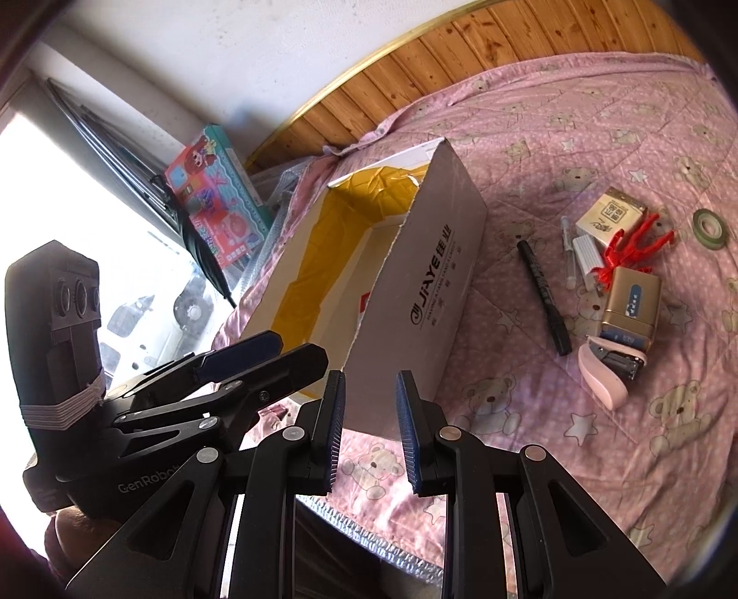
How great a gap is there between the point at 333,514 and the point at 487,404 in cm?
20.9

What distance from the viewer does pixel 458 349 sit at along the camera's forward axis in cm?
27.4

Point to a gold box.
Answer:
(630, 306)

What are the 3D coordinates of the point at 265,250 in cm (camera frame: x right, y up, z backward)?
(-30.8, 17.0, -83.3)

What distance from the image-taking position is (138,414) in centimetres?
8.5

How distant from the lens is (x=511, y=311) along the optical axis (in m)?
0.253

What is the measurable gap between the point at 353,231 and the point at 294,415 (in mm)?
311

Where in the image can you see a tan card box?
[608,216]

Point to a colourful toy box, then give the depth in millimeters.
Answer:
[217,193], 840 millimeters

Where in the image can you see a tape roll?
(710, 226)

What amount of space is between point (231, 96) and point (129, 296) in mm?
4323

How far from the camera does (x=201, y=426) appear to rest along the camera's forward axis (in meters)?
0.074

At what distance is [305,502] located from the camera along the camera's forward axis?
28.9 centimetres

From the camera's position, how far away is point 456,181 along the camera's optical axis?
0.278 meters

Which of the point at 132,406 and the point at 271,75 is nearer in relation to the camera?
the point at 132,406

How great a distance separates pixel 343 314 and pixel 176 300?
448.5 centimetres

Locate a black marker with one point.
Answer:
(544,297)

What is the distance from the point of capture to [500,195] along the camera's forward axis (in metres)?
0.335

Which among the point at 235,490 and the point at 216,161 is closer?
the point at 235,490

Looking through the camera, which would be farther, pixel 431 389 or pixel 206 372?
pixel 431 389

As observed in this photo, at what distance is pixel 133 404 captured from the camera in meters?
0.102

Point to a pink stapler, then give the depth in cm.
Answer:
[604,371], 15.0 cm

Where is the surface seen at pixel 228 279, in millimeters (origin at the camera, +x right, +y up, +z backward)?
(-528, 100, -1006)
